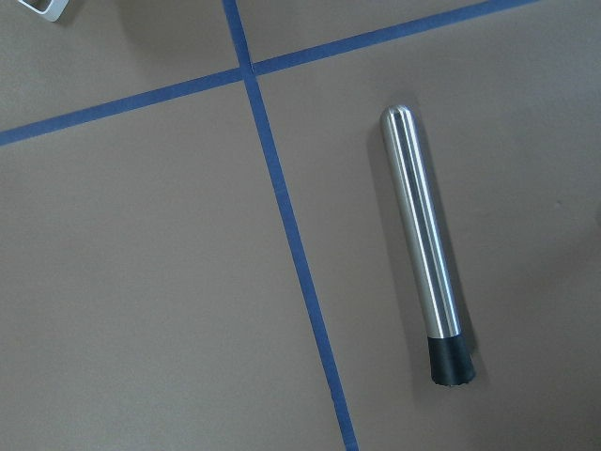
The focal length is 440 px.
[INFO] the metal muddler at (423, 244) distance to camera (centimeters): 32
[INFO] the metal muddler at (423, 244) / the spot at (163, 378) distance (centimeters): 22
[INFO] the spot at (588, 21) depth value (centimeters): 33
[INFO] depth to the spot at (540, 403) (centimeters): 35
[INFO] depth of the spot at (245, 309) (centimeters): 34
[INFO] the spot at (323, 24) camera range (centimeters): 33
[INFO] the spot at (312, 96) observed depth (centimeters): 33
